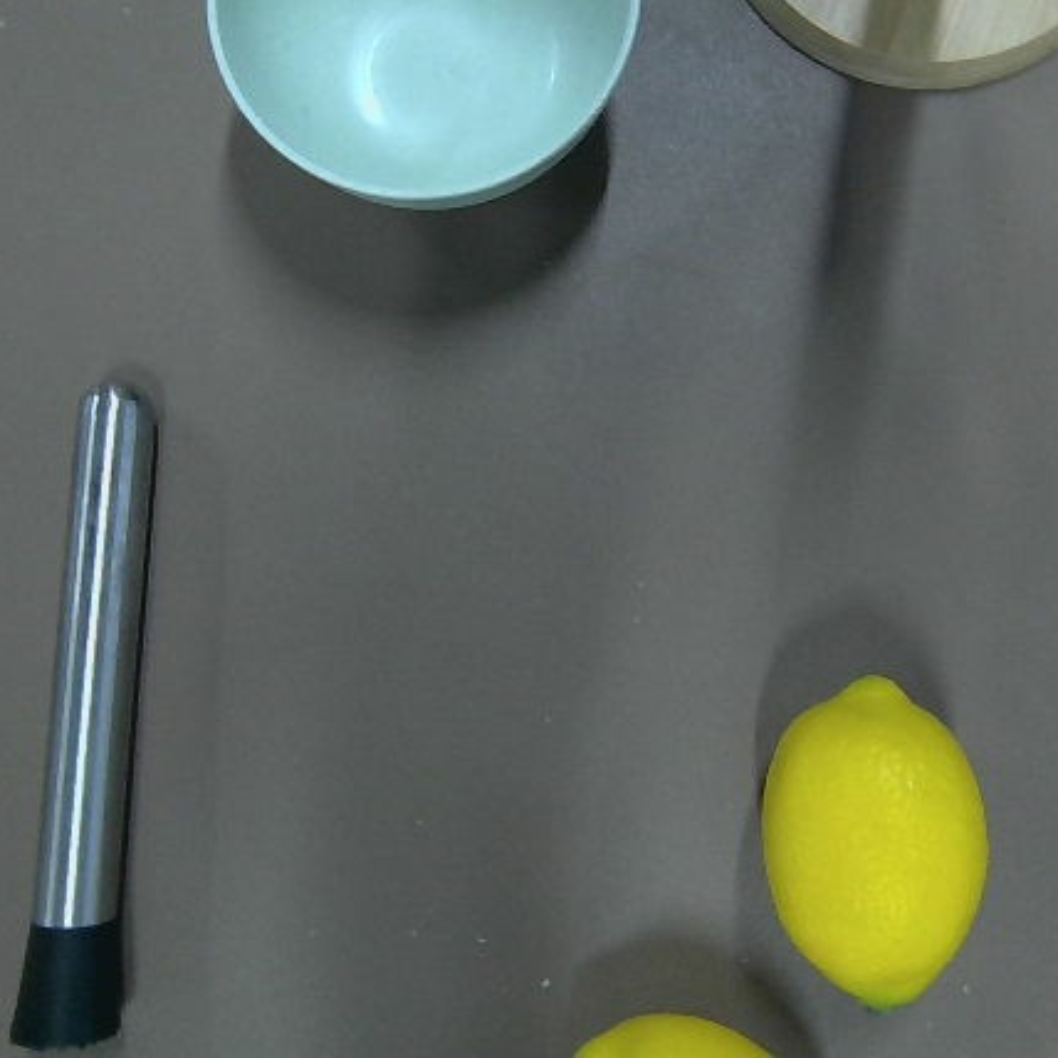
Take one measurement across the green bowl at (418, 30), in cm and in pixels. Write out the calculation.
Actual size ≈ 12.8 cm
Opposite edges: (211, 39), (631, 39)
Apparent size = 631 - 211 = 420 px
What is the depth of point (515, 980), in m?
0.37
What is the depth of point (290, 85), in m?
0.38
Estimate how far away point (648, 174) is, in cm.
40.0
